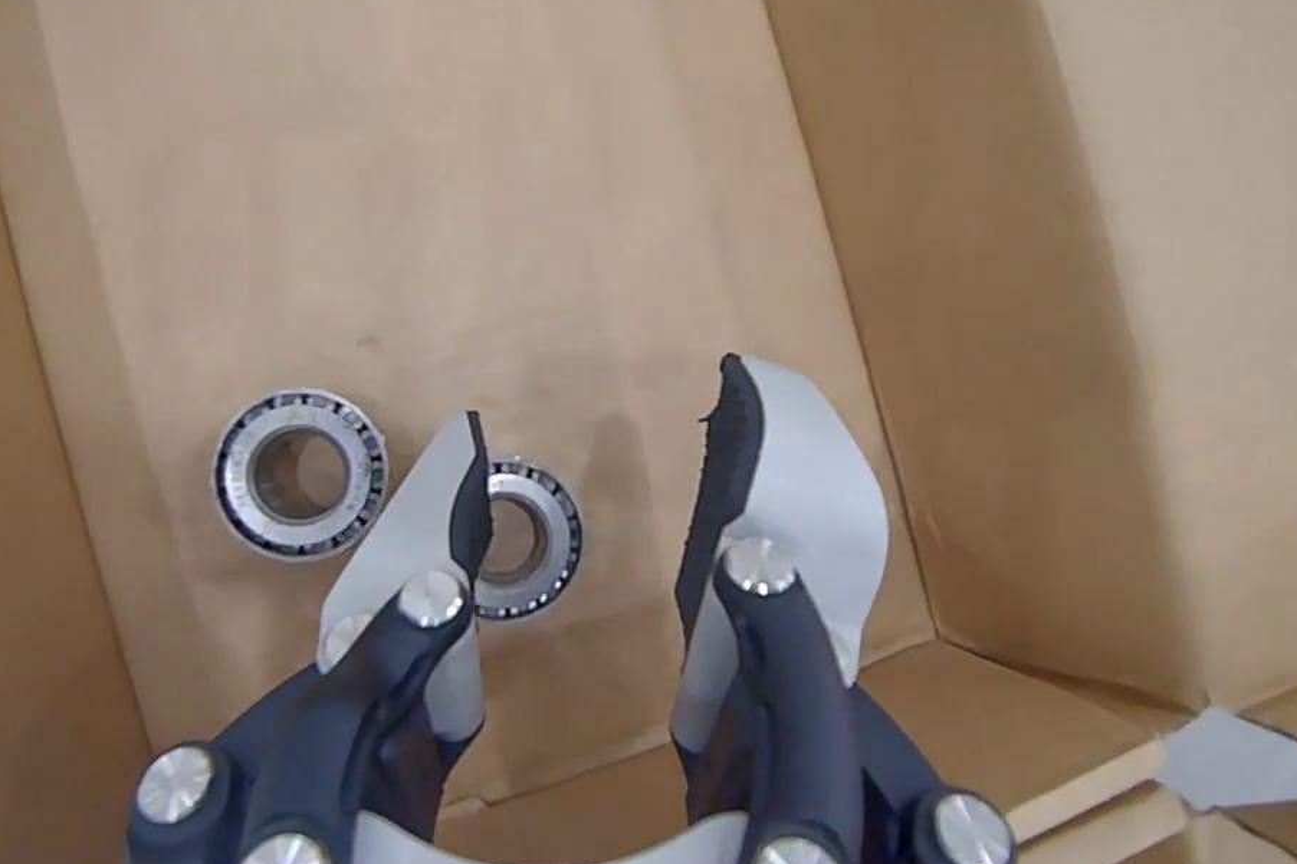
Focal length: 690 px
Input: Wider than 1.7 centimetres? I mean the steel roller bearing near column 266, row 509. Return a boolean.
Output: true
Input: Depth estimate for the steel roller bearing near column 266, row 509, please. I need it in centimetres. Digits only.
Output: 15
